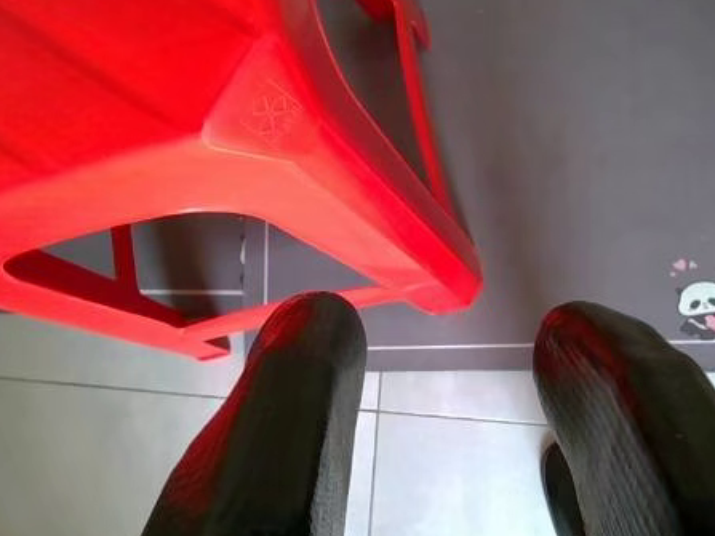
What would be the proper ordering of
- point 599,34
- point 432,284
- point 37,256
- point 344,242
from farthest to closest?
point 599,34 → point 432,284 → point 37,256 → point 344,242

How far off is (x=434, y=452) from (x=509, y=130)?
34.8cm

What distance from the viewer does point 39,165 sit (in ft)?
0.953

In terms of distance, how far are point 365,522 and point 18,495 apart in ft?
1.461

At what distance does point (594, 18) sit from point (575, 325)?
688 millimetres

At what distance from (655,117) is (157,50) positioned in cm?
54.0

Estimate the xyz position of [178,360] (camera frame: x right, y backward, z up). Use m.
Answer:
(-0.203, -0.759, -0.106)

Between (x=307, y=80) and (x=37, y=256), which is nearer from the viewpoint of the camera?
(x=307, y=80)

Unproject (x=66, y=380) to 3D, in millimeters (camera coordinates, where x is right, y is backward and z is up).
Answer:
(-348, -807, -135)

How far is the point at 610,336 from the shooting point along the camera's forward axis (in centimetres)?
7.8

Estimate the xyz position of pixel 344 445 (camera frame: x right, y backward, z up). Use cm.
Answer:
(-0.2, -8.3, -2.3)

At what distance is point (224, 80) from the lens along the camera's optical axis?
269 mm

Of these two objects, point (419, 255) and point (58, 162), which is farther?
point (419, 255)

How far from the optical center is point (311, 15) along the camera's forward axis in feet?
1.014

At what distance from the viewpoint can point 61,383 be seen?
2.654 feet

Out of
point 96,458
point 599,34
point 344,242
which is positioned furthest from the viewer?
point 96,458

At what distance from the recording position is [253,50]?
269mm

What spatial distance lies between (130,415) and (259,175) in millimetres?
558

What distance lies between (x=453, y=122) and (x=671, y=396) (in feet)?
2.168

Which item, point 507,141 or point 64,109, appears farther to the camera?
point 507,141

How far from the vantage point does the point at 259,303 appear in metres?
0.726

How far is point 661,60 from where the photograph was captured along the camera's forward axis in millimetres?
654

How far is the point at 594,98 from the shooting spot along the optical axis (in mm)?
666
